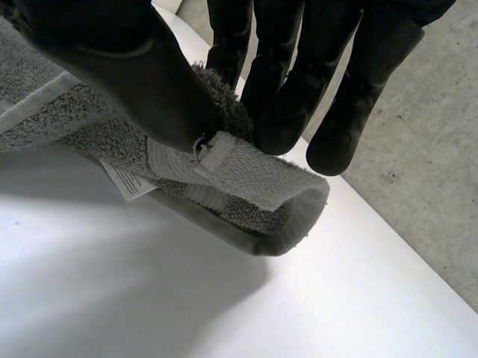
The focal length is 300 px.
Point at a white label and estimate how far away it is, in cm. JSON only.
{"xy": [131, 186], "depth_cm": 22.3}
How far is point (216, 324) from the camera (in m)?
0.185
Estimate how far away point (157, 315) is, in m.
0.166
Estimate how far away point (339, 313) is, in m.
0.273
